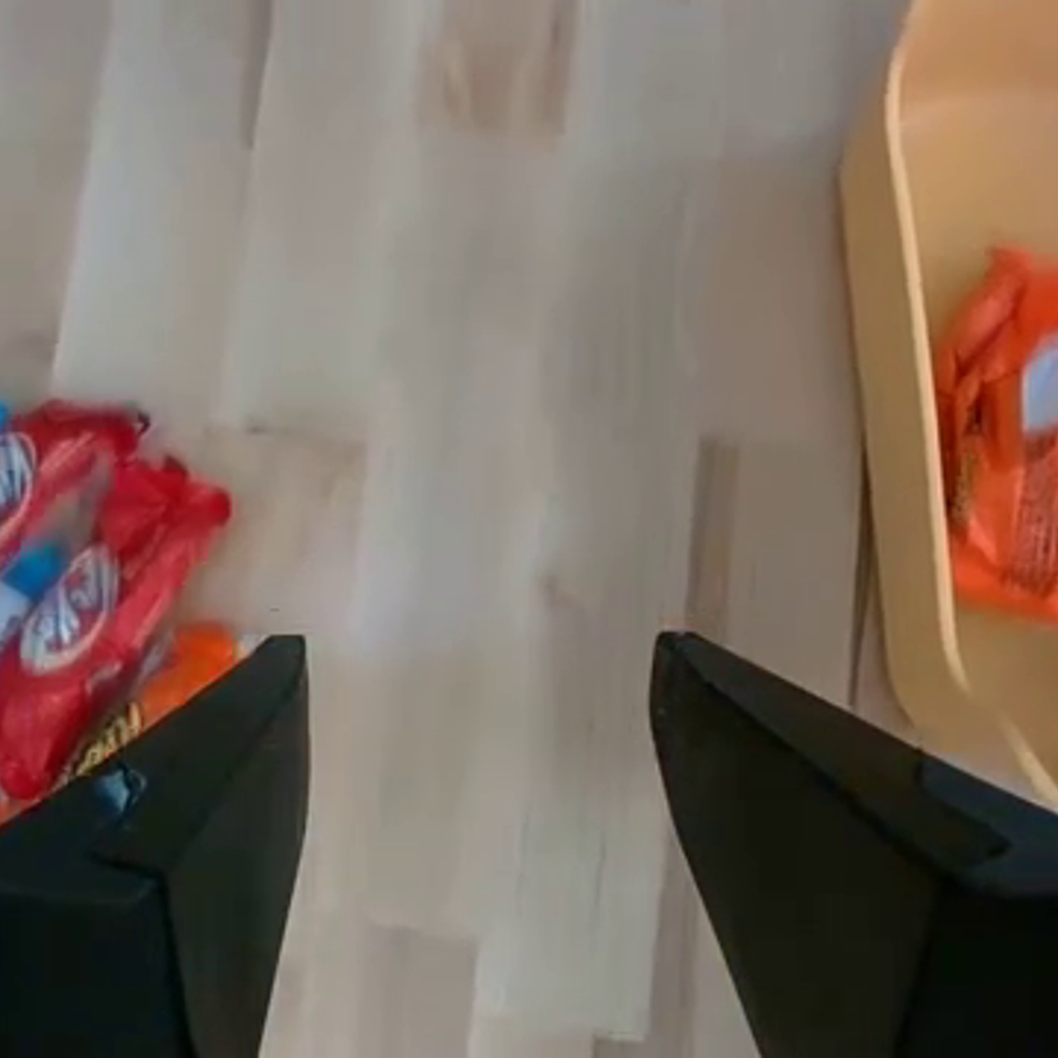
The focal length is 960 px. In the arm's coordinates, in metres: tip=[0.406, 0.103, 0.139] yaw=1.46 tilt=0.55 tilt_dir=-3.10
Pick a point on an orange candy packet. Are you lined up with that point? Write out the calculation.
Orange candy packet: pixel (1056, 351)
Going straight down, the gripper lands at: (504, 697)
Error right in the image ≈ 0.123 m
Error up in the image ≈ 0.076 m
Image right, in the arm's axes = (cos(yaw), sin(yaw)) = (cos(1.46), sin(1.46)) = (0.111, 0.994)
Image up, in the arm's axes = (-sin(yaw), cos(yaw)) = (-0.994, 0.111)
Move = error right × image right + error up × image up = 0.123 × (0.111, 0.994) + 0.076 × (-0.994, 0.111) = (-0.062, 0.131) m
New position = tip + move = (0.406, 0.103) + (-0.062, 0.131) = (0.344, 0.234) m
Distance to move = √((-0.062)² + 0.131²) = 0.145 m
Lined up (within 0.02 m)? 0.145 ≥ 0.02, so no
